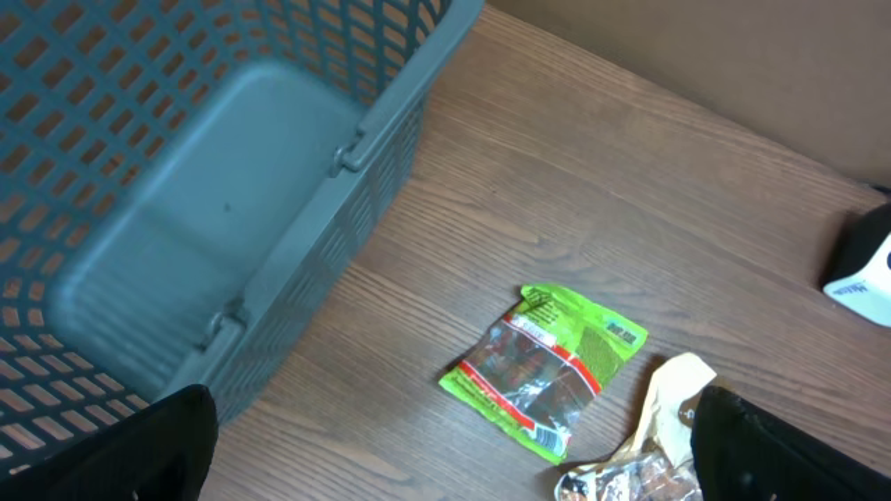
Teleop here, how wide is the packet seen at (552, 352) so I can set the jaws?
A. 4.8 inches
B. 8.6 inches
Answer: A
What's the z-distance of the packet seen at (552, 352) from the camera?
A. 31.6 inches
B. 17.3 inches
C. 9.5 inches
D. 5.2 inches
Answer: B
